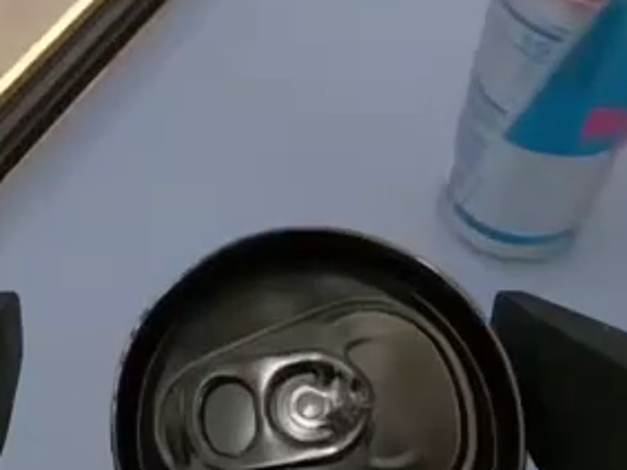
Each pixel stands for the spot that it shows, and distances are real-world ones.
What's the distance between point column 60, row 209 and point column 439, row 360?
Approx. 23.0 centimeters
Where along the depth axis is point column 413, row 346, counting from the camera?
Approx. 9.8 centimeters
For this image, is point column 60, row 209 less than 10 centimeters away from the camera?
Nope
